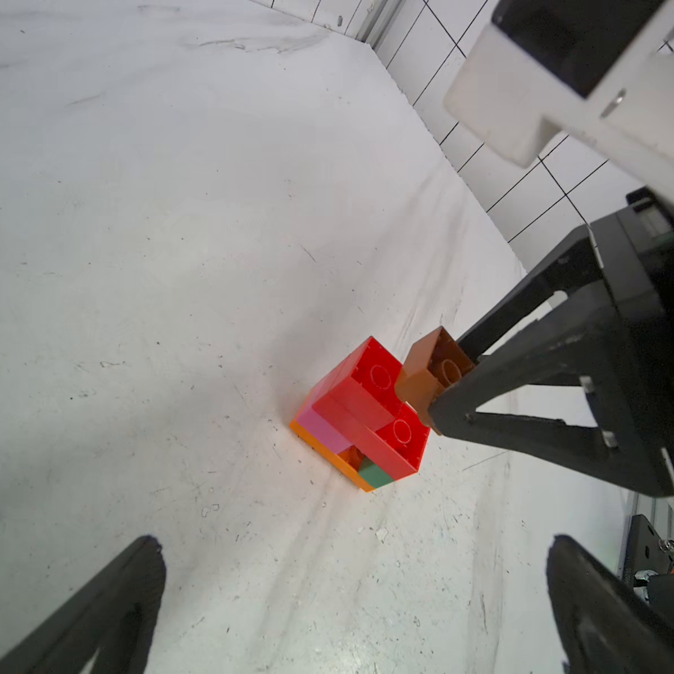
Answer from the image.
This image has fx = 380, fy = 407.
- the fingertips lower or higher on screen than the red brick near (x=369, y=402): lower
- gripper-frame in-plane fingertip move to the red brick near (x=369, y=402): 0.8 centimeters right; 2.2 centimeters down
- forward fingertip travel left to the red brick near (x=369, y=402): 9.0 centimeters
